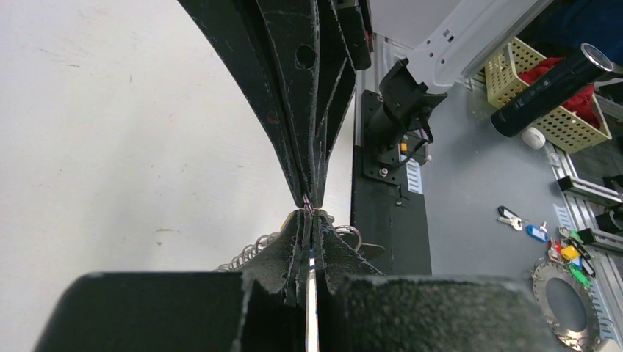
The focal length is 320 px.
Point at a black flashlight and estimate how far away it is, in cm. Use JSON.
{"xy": [547, 92], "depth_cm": 62.2}
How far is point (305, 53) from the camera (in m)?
0.12
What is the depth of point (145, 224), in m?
0.36
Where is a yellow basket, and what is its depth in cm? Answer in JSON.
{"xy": [569, 125], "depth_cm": 73.0}
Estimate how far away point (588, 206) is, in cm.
70.2
